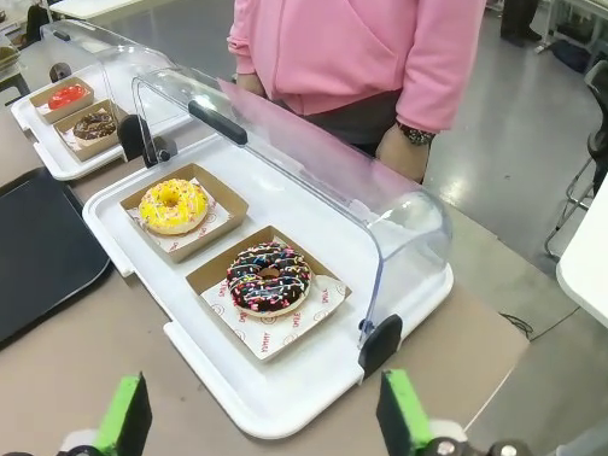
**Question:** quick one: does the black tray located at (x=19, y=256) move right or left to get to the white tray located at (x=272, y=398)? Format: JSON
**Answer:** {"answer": "right"}

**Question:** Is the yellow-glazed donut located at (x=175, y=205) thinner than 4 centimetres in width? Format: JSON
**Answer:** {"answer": false}

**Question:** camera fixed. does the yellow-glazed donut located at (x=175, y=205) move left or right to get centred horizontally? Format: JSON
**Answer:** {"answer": "right"}

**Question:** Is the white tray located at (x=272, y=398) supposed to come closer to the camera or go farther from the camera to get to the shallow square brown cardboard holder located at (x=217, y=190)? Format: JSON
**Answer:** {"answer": "farther"}

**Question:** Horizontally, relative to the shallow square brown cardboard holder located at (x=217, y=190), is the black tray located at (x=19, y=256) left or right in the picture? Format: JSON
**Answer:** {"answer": "left"}

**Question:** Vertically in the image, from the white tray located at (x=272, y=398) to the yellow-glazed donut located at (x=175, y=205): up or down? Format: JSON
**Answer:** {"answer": "up"}

